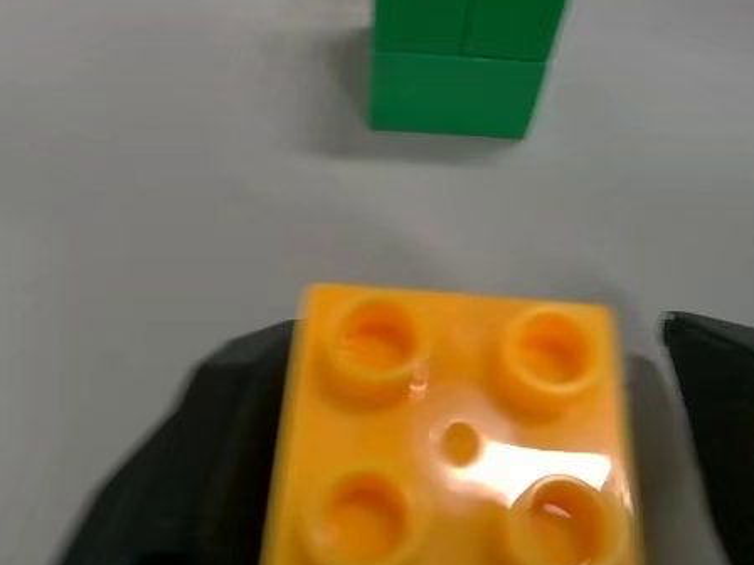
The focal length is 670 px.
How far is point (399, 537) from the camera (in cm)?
6.5
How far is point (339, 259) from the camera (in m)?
0.105
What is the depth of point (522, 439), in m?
0.071
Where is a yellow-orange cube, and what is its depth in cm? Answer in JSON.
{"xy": [456, 463], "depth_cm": 6.9}
